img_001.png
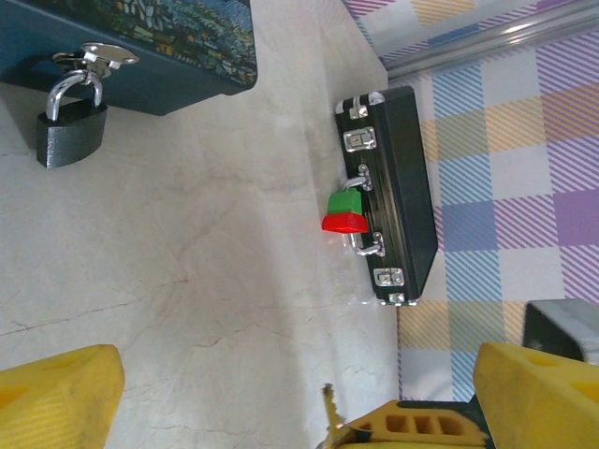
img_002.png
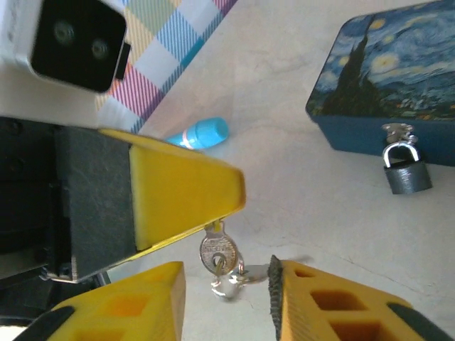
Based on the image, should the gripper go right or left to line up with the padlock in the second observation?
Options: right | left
right
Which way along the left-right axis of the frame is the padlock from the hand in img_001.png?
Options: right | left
left
